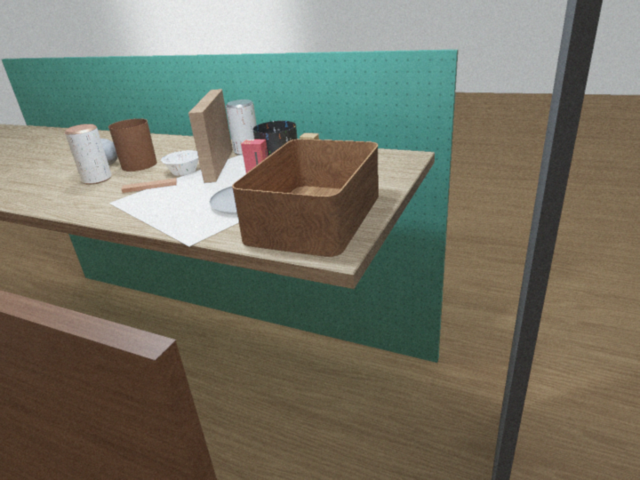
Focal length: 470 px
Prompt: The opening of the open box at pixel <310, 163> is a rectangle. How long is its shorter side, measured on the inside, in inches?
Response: ~7 inches

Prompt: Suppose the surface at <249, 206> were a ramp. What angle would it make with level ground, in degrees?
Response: ~90 deg

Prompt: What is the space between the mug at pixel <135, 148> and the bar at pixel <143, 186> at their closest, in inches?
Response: ~5 inches

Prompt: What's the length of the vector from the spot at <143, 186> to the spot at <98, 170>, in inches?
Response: ~5 inches

